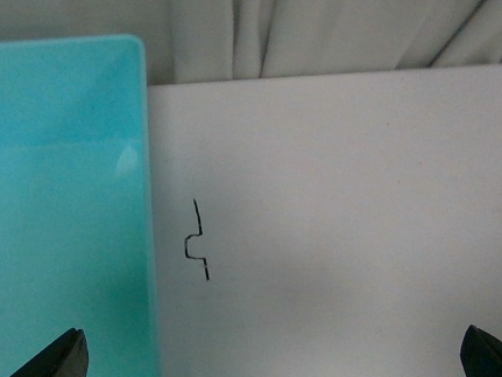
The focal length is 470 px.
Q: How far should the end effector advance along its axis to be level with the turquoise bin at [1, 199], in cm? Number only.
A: 26.4
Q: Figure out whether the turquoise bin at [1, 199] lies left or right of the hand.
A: left
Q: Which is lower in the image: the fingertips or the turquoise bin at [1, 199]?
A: the fingertips
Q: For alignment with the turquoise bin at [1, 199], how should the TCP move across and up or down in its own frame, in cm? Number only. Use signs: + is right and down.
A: [-19.1, 9.5]
